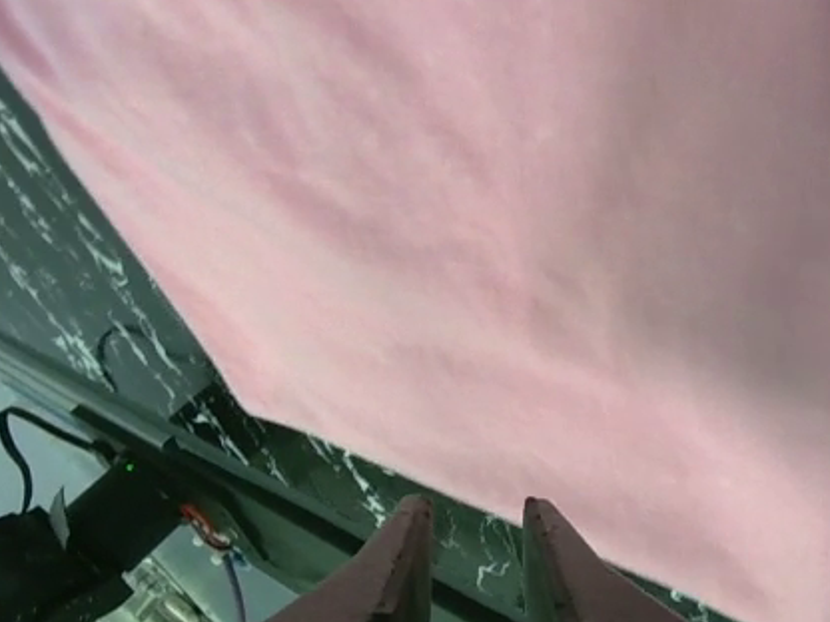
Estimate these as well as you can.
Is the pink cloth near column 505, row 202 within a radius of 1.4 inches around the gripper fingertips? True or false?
False
